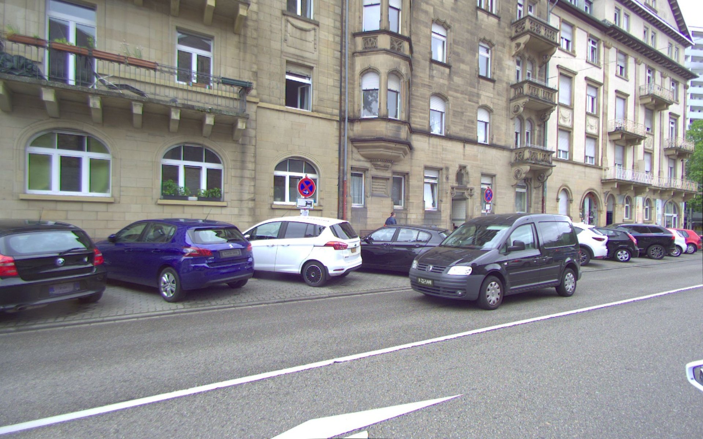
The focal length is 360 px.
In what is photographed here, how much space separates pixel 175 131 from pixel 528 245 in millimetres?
10969

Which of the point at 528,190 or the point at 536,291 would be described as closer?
the point at 536,291

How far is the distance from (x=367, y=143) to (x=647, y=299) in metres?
11.0

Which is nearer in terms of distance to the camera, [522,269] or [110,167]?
[522,269]

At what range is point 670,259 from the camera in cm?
1653

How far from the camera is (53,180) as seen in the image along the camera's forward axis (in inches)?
412

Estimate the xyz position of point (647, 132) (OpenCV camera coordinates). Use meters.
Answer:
(25.58, -7.50, 31.45)

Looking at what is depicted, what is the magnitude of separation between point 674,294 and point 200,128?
13.7 meters

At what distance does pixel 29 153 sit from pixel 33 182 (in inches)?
31.8

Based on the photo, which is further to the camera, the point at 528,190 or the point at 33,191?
the point at 528,190

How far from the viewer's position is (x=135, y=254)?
706 cm

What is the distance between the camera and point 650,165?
3185cm

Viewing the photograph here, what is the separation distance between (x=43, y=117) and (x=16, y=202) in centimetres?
239

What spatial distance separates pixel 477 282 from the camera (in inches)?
261

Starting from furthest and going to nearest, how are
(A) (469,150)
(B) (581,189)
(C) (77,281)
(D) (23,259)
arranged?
1. (B) (581,189)
2. (A) (469,150)
3. (C) (77,281)
4. (D) (23,259)

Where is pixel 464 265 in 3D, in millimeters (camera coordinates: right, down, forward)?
(2155, 817, 7047)

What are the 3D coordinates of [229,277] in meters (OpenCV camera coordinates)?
(-2.46, 1.06, 7.13)

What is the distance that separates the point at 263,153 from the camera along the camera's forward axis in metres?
13.8

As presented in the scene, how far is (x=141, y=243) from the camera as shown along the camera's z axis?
7038 millimetres

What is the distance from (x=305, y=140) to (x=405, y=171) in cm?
540

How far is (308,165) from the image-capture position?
15.6 m

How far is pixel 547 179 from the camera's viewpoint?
2366 cm

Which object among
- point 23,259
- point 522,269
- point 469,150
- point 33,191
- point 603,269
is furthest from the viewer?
point 469,150
